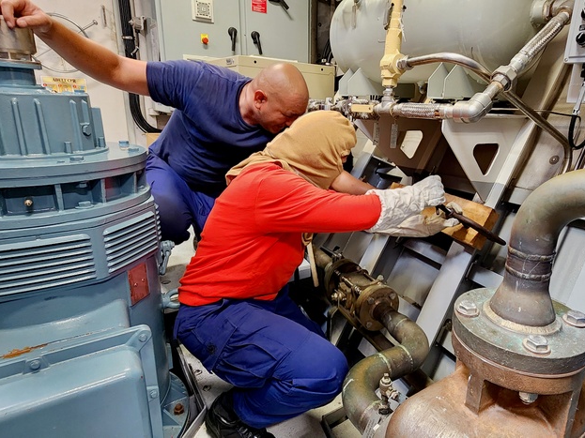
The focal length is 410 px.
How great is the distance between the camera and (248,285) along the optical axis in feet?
4.48

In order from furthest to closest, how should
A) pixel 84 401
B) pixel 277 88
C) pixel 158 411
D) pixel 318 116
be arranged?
pixel 277 88 > pixel 318 116 > pixel 158 411 > pixel 84 401

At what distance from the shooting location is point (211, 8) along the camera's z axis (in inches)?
126

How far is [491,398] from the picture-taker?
0.61m

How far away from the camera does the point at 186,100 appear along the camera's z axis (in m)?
1.80

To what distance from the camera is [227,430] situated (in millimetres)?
1382

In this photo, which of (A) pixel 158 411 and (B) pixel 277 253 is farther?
(B) pixel 277 253

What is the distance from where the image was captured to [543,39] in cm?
107

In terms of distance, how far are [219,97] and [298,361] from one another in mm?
1143

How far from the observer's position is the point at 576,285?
105cm

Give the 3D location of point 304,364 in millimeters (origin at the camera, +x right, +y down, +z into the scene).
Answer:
(41, 416, 1180)

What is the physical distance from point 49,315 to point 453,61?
1.22m

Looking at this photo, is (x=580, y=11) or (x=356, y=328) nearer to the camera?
(x=580, y=11)

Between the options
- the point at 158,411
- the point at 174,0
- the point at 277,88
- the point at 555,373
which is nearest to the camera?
the point at 555,373

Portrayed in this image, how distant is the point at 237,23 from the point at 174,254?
1894mm

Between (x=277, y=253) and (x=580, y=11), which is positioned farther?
(x=277, y=253)

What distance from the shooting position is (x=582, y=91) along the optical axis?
101cm

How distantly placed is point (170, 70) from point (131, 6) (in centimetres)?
244

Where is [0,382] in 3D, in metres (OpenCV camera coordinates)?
(-0.48, 0.27, 0.77)

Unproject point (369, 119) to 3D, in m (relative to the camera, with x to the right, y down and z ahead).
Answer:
(0.31, -0.40, 1.61)

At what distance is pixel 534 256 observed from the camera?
1.85 ft

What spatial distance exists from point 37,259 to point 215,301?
56 cm

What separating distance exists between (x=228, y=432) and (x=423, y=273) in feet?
2.98
